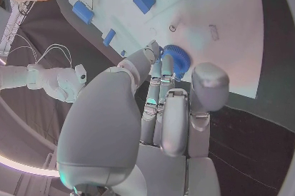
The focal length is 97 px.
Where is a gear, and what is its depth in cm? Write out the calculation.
Pixel: (176, 59)
Edge pixels: (169, 45), (185, 72)
Span in the image = sqrt((185 - 169)^2 + (72 - 45)^2) = 31 px
Real span: about 5.2 cm
Depth = focal length * real span / span in the image = 97 * 5.2 / 31 = 16.3 cm
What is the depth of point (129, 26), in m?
0.197
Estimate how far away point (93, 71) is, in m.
1.003
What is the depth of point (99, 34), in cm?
38.9
